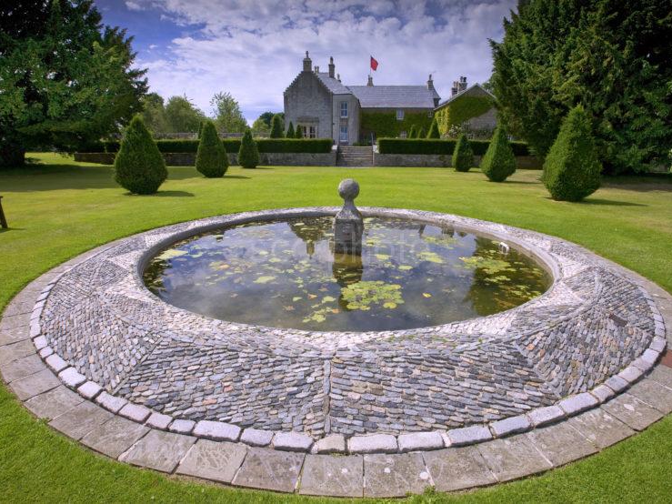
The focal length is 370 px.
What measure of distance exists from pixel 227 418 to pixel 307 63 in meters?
46.3

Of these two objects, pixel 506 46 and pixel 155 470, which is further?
pixel 506 46

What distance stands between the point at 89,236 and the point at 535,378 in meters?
10.1

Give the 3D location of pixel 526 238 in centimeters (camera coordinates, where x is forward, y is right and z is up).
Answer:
(885, 460, 32)

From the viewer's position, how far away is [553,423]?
10.7 feet

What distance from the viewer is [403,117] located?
47.6 meters

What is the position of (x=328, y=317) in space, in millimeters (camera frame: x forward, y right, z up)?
(5193, -99, -923)

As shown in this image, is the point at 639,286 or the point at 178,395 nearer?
the point at 178,395

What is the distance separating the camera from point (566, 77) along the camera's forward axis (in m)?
21.5

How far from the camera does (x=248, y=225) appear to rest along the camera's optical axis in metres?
10.5

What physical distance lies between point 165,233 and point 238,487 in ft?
25.1

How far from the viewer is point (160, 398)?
349 centimetres

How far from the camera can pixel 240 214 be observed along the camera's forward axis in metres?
11.0

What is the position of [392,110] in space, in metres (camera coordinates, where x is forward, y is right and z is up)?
(47.34, 7.24, 18.10)

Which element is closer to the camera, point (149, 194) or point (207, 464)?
point (207, 464)

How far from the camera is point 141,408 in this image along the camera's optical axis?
11.2ft

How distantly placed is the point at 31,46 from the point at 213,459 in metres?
30.1

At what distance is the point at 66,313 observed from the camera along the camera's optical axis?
506cm

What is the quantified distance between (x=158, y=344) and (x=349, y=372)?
6.96 feet

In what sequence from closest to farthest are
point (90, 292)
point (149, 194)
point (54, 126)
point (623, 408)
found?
point (623, 408) < point (90, 292) < point (149, 194) < point (54, 126)

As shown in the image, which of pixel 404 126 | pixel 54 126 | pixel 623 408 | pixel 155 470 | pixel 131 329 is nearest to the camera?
pixel 155 470

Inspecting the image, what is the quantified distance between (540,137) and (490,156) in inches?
203

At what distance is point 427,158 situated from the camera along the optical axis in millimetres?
32825
